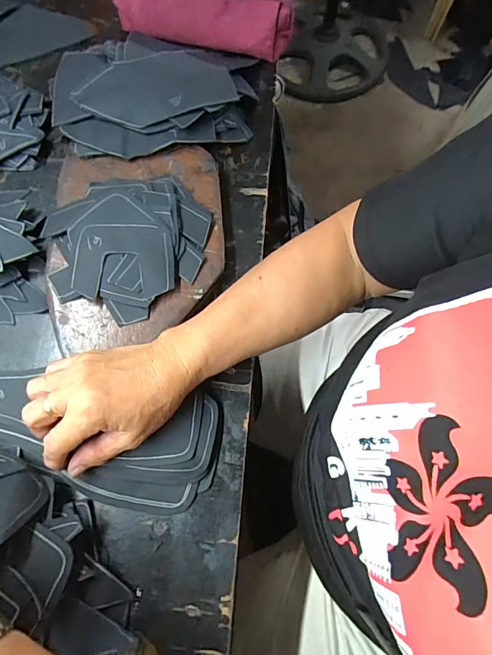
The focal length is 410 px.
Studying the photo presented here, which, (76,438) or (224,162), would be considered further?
(224,162)

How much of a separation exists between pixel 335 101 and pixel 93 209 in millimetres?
1299

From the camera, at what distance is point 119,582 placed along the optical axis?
12.63 inches

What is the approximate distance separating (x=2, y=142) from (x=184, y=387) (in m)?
0.354

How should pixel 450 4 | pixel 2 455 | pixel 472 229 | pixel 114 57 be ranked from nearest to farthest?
1. pixel 472 229
2. pixel 2 455
3. pixel 114 57
4. pixel 450 4

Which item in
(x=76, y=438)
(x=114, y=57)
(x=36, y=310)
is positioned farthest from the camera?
(x=114, y=57)

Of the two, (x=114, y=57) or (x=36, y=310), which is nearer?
(x=36, y=310)

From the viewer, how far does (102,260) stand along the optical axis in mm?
374

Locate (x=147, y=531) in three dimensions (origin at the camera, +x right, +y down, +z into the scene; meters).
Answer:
(-0.084, 0.169, 0.341)

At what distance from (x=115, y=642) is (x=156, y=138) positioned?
0.458 meters

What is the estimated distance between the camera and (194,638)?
31.9cm

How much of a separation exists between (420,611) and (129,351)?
0.257 m

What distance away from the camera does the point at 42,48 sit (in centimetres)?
50.6

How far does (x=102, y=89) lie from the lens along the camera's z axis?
1.391 ft

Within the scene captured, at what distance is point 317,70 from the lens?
1385 mm

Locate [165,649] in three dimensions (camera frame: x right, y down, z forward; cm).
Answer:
(-6.3, 24.6, 31.6)

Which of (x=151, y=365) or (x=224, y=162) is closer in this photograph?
(x=151, y=365)

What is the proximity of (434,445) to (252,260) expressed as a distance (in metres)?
0.253

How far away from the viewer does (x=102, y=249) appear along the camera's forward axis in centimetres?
37.4

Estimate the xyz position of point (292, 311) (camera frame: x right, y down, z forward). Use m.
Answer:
(0.039, -0.015, 0.361)

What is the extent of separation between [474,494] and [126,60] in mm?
502

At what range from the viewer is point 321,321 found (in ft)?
1.232

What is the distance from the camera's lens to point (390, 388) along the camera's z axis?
257 mm
